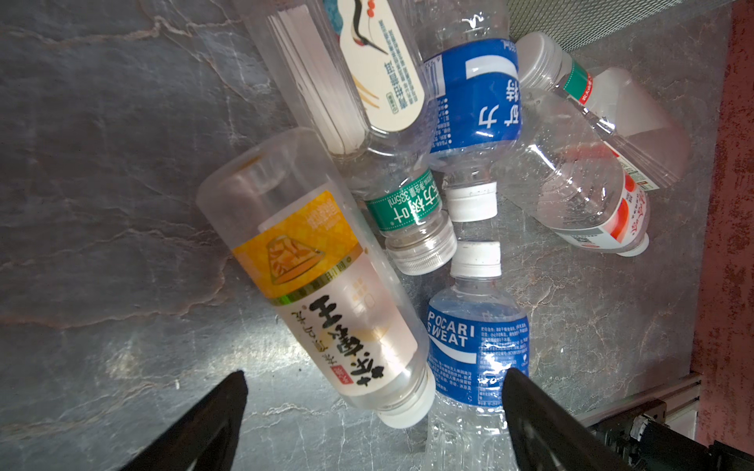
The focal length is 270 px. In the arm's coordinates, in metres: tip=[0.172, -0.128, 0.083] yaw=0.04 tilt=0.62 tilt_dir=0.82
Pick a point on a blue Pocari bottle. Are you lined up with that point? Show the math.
Blue Pocari bottle: at (477, 322)
Going straight down, the gripper lands at: (347, 357)
Gap right in the picture ≈ 0.080 m
Gap up in the picture ≈ 0.000 m
Picture right, in the arm's axes = (cos(yaw), sin(yaw)) = (cos(0.04), sin(0.04)) = (0.999, 0.040)
Picture up, in the arm's axes = (-sin(yaw), cos(yaw)) = (-0.040, 0.999)
Move = gap right · picture right + gap up · picture up = 0.080 · (0.999, 0.040) + 0.000 · (-0.040, 0.999) = (0.080, 0.003) m
Target = tip + move = (0.172, -0.128) + (0.080, 0.003) = (0.252, -0.125) m
Length of the move = √(0.080² + 0.003²) = 0.080 m
Lined up (within 0.02 m)? 0.080 ≥ 0.02, so no
